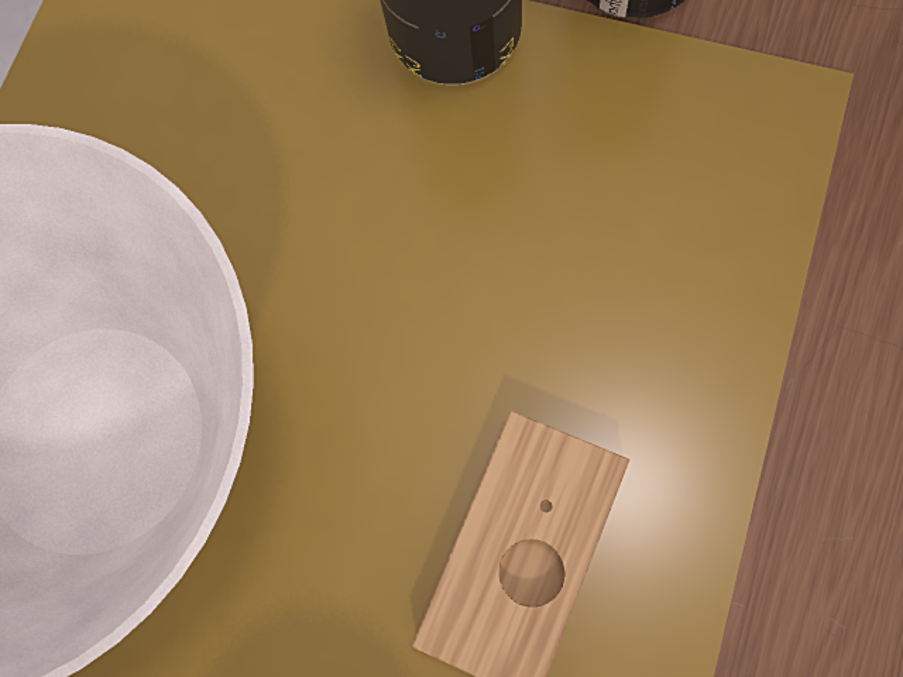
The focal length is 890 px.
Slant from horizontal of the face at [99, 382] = 0°
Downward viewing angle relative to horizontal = 74°
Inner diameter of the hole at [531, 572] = 2.1 centimeters
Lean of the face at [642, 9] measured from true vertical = 0°
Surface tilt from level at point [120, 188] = 65°
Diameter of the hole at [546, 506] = 0.4 centimeters
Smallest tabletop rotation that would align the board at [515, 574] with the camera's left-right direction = 67°
